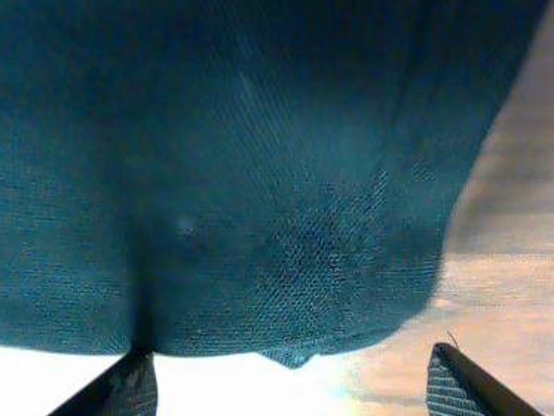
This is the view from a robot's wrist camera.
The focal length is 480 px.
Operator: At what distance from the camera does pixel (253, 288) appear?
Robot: 11 cm.
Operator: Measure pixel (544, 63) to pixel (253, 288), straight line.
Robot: 7 cm.
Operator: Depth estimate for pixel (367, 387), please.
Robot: 14 cm.
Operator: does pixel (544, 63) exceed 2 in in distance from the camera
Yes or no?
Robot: Yes.
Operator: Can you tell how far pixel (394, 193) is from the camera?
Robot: 9 cm.
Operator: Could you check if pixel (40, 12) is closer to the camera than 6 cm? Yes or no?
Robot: No.
